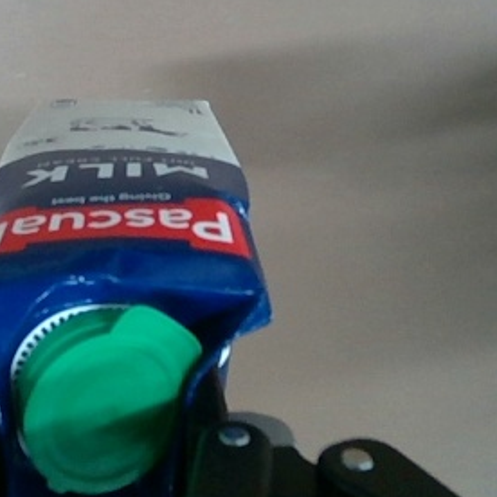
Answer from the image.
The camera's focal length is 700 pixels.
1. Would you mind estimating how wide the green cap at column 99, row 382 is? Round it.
3 centimetres
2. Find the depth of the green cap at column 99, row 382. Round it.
12 centimetres
